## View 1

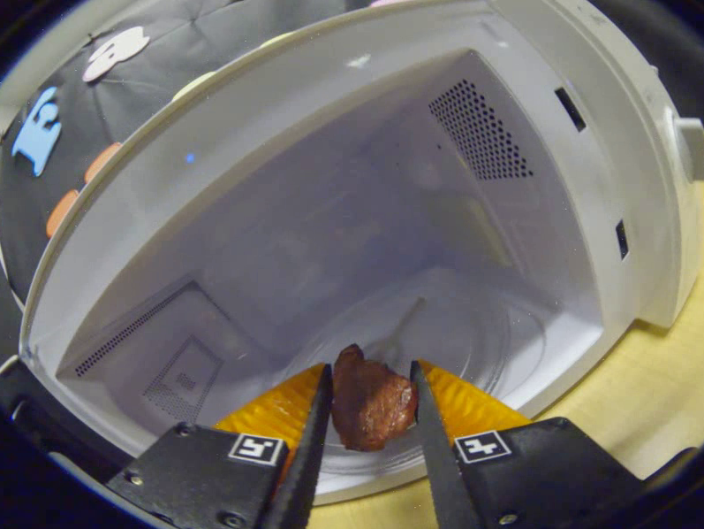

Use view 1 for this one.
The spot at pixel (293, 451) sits 65 millimeters from the camera.
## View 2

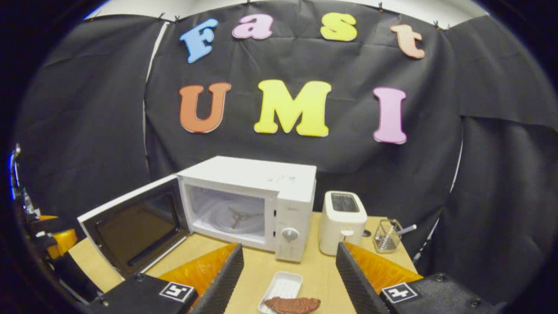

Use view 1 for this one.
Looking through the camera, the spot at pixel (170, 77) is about 404 millimeters away.
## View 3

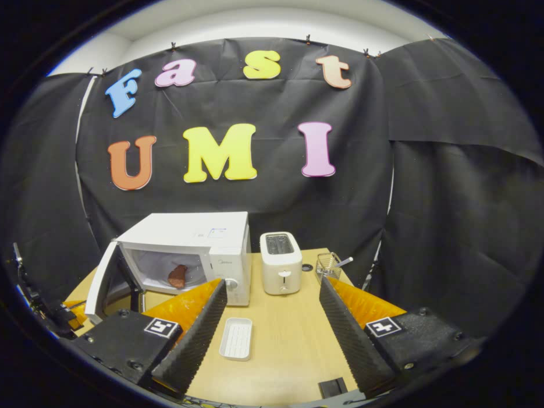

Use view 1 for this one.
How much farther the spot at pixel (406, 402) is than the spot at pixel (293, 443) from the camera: 35 millimeters.
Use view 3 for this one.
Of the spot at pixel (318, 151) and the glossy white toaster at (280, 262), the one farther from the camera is the spot at pixel (318, 151).
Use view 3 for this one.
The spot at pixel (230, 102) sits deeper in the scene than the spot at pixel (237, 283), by 332 millimeters.
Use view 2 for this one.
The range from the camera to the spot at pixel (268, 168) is 659 millimeters.
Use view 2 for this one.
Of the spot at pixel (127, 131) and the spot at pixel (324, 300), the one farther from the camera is the spot at pixel (127, 131).
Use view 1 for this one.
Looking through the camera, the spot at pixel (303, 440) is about 70 millimeters away.
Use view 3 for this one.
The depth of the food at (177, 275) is 548 millimeters.
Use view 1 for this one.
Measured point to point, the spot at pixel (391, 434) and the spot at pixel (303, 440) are 46 millimeters apart.
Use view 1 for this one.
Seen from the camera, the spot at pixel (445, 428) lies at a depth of 73 millimeters.
